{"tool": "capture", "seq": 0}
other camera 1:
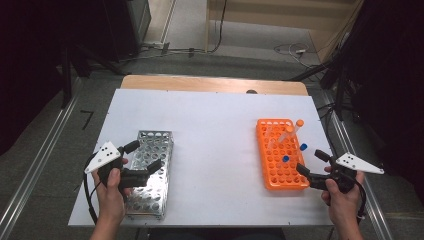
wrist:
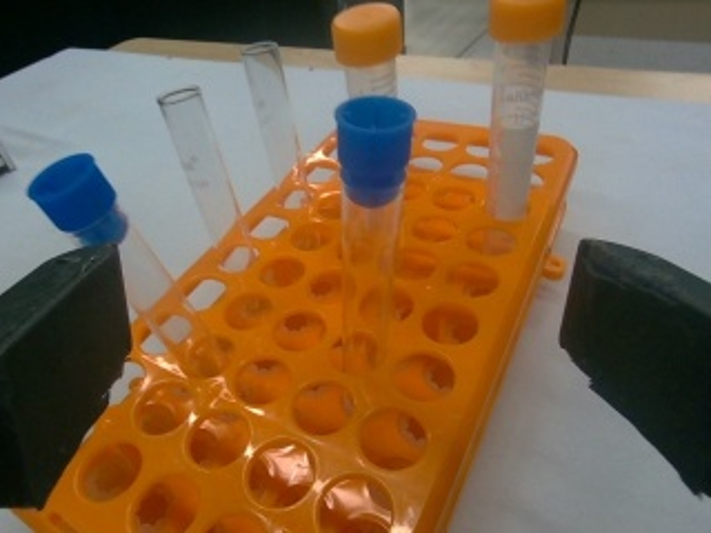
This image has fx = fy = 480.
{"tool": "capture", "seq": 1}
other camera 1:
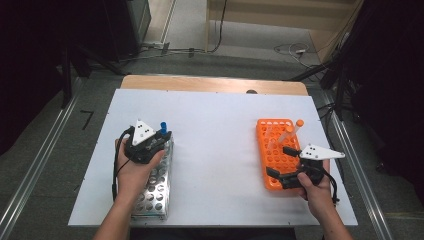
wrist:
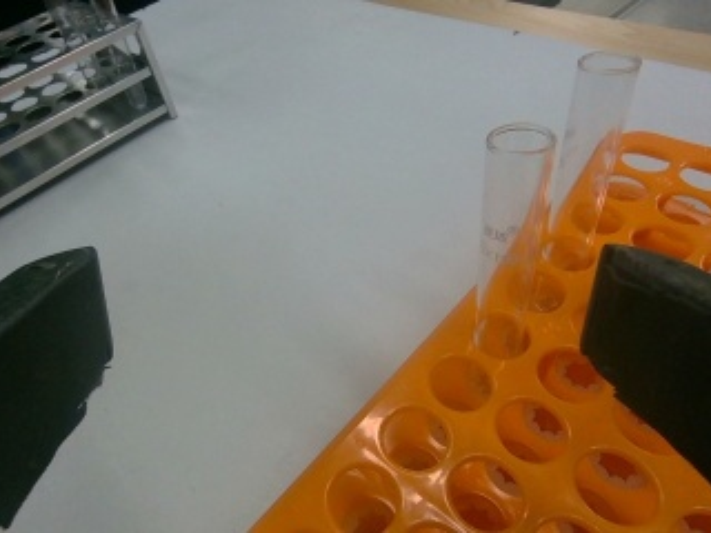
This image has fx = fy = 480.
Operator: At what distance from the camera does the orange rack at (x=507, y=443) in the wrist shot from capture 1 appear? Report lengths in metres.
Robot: 0.138
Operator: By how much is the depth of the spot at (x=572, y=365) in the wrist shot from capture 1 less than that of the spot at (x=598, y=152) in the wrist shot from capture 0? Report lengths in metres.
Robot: 0.162
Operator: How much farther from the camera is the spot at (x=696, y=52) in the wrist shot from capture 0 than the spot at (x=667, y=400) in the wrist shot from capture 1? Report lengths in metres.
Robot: 1.541
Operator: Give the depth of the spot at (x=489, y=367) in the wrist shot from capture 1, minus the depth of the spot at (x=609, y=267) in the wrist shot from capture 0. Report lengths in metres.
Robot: 0.064
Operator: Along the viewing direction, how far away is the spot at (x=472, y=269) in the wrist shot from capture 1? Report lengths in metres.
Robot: 0.240
